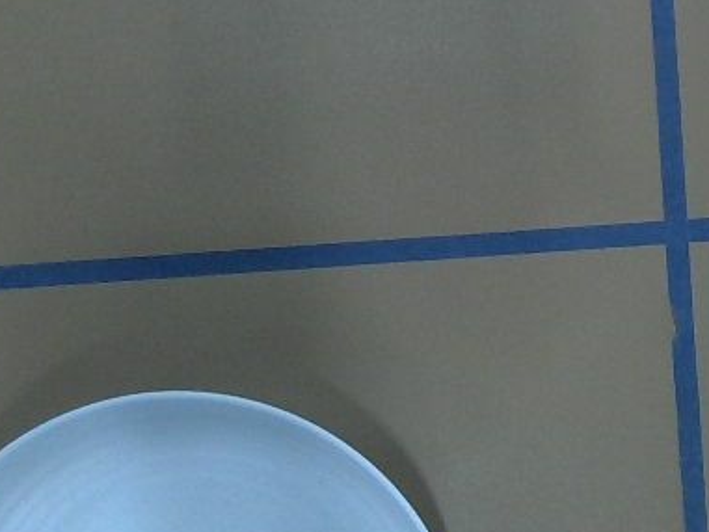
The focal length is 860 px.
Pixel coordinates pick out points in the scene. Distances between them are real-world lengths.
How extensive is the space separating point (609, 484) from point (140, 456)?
19.7 centimetres

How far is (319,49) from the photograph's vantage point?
36.6 centimetres

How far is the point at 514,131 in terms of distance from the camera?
36.0cm

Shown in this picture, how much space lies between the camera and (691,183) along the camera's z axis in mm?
356

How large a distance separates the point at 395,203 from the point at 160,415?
12.9cm

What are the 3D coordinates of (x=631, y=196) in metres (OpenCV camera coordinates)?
(0.118, -0.030, 0.357)

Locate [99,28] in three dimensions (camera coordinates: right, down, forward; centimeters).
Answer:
(-10.7, -10.0, 37.1)

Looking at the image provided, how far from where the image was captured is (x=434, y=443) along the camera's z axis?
366 millimetres

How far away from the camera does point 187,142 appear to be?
370mm

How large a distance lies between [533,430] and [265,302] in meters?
0.13

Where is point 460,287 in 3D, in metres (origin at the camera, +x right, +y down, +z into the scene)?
(0.045, 0.009, 0.363)

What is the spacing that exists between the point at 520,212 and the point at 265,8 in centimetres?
13.8

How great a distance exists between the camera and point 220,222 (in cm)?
37.0

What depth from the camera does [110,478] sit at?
14.41 inches

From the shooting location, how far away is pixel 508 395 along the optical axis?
14.29 inches

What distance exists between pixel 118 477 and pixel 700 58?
0.30 m

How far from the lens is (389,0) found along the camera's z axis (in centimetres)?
36.3

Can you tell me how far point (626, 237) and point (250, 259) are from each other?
0.16m
